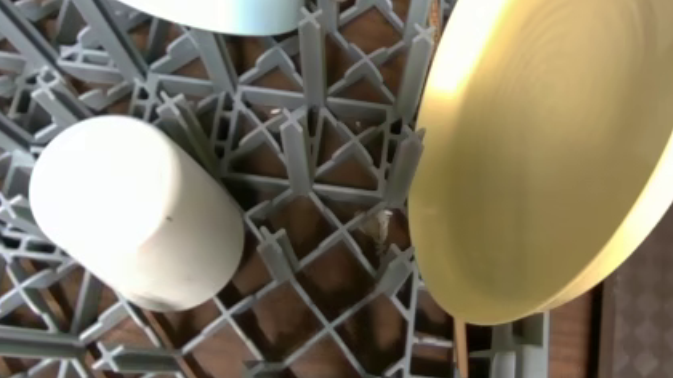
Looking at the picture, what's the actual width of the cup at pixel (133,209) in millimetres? Approx. 59 millimeters.
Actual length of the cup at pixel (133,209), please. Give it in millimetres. Approx. 98 millimeters.
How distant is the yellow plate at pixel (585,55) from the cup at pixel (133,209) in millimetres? Approx. 182 millimeters.
